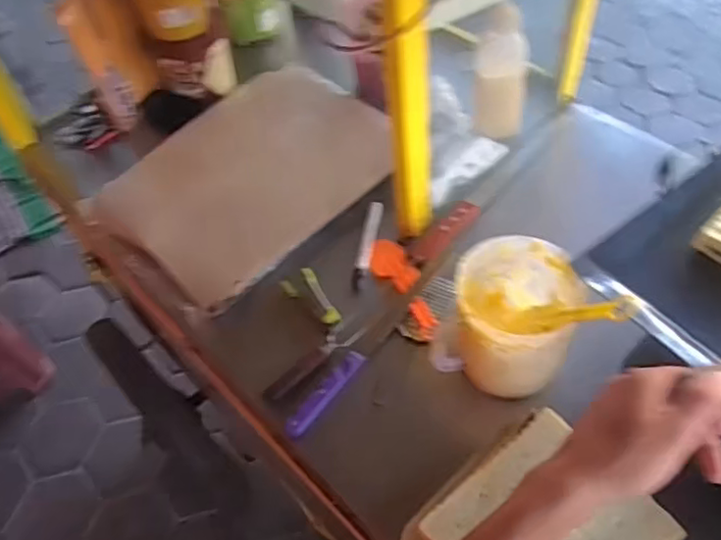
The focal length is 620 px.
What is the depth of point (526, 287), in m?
0.61
